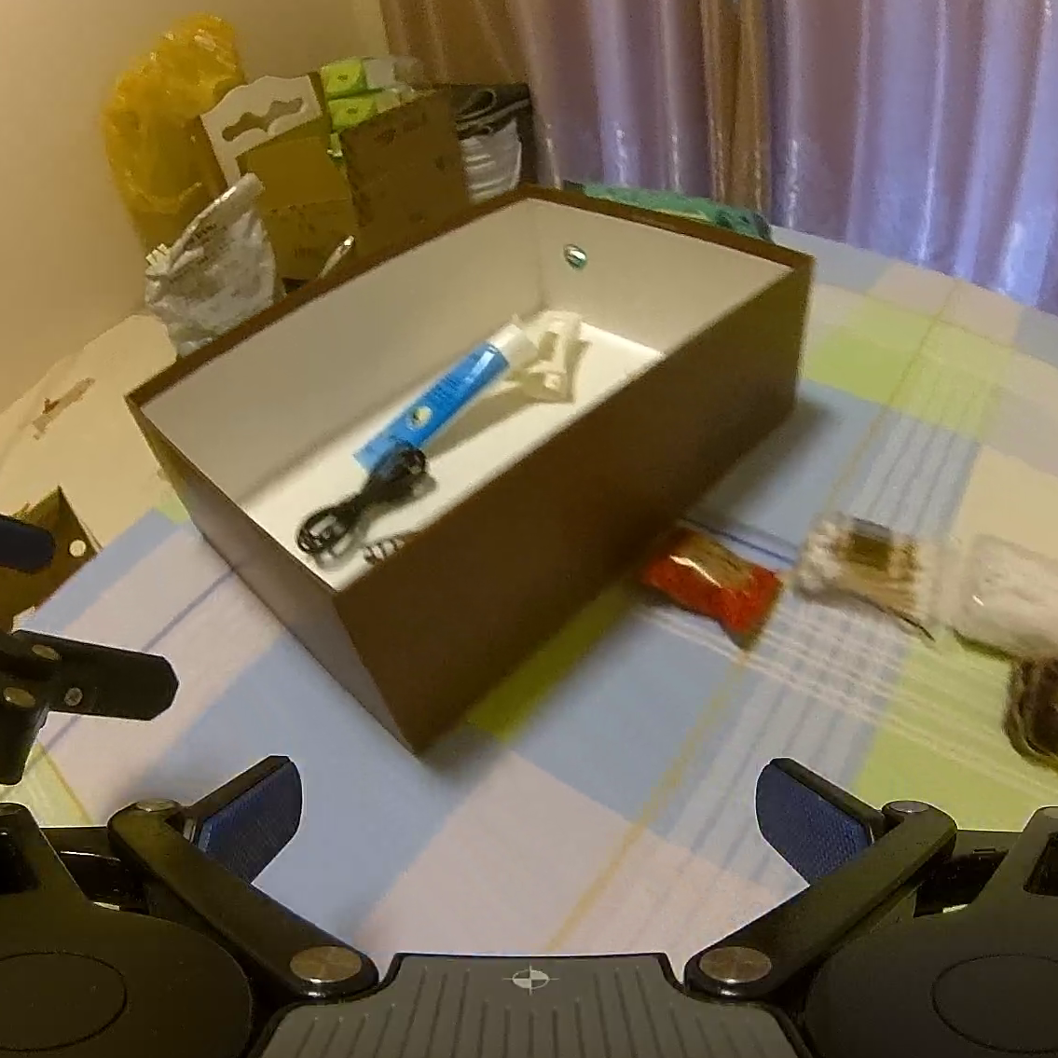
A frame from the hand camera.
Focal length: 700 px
**Question:** In the camera's image, would moving the dark scrunchie seen at (1057, 717) straight to the left head it toward the red packet seen at (712, 578)?
**Answer:** yes

**Question:** Which direction should a lid resting on the red packet seen at (712, 578) be shifted in the image to cover the dark scrunchie seen at (1057, 717) instead, left or right?
**Answer:** right

